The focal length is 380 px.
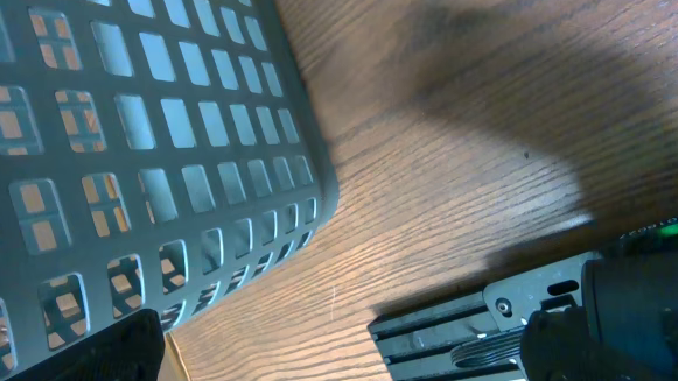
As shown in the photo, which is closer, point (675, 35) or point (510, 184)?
point (675, 35)

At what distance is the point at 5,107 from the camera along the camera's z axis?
132 mm

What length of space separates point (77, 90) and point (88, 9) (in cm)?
4.2

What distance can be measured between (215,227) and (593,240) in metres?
0.211

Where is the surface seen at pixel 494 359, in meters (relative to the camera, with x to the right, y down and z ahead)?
(0.099, 0.108, 0.238)

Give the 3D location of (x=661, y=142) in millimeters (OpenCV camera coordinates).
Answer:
(165, -24, 193)

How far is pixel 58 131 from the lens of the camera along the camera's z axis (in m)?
0.145

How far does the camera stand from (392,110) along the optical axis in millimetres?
278

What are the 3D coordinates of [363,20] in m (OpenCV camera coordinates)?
(0.018, -0.125, 0.279)

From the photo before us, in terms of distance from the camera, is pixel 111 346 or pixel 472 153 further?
pixel 472 153

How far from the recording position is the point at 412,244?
0.286 m

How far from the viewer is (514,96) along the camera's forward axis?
229 mm

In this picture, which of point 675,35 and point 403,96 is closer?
point 675,35

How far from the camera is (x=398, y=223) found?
0.290 metres

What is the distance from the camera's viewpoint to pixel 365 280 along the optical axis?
31.7cm

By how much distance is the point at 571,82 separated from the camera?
21.1cm

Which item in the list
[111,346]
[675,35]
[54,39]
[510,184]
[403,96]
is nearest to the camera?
[111,346]

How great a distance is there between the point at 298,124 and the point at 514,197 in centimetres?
15.8

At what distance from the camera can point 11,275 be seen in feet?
0.393

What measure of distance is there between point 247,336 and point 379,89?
31.4 centimetres

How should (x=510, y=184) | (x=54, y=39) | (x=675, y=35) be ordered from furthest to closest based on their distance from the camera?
(x=510, y=184) > (x=675, y=35) > (x=54, y=39)

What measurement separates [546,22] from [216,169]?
20.1 cm

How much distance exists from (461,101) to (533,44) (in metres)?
0.051
